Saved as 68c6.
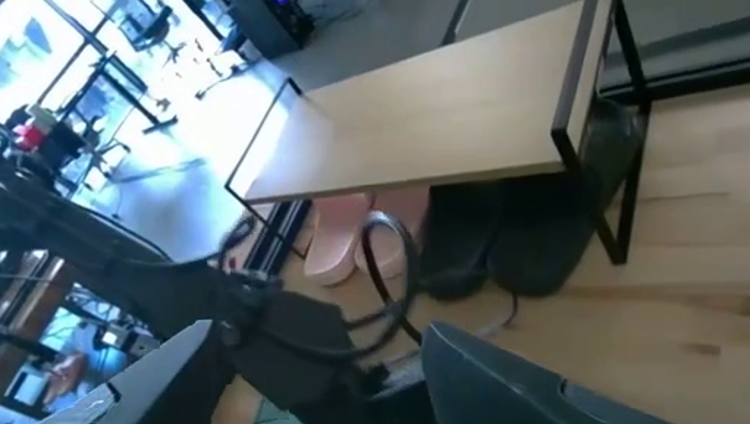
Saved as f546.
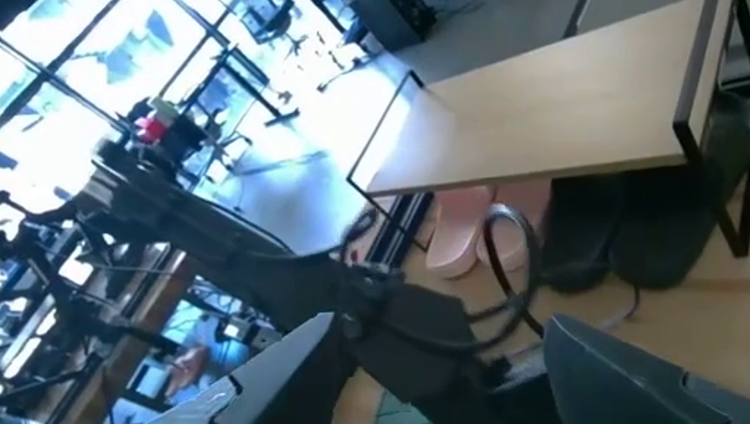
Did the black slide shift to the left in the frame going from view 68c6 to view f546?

no

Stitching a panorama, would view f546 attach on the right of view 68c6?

no

